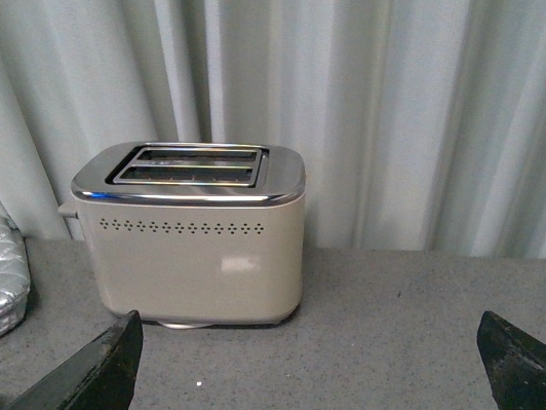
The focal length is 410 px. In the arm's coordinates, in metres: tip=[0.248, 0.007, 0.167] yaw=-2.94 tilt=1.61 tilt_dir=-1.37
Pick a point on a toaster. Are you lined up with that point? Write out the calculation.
Toaster: at (193, 225)
Spot straight below the gripper: below the image
Gap right in the image ~ -0.087 m
Gap up in the image ~ 0.286 m
Image right, in the arm's axes = (cos(yaw), sin(yaw)) = (cos(-2.94), sin(-2.94)) = (-0.980, -0.200)
Image up, in the arm's axes = (-sin(yaw), cos(yaw)) = (0.200, -0.980)
Move = gap right * image right + gap up * image up = -0.087 * (-0.980, -0.200) + 0.286 * (0.200, -0.980) = (0.142, -0.263) m
New position = tip + move = (0.248, 0.007) + (0.142, -0.263) = (0.390, -0.256) m
Length of the move = sqrt(0.142**2 + (-0.263)**2) = 0.299 m
Lined up (within 0.02 m)? 0.299 >= 0.02, so no
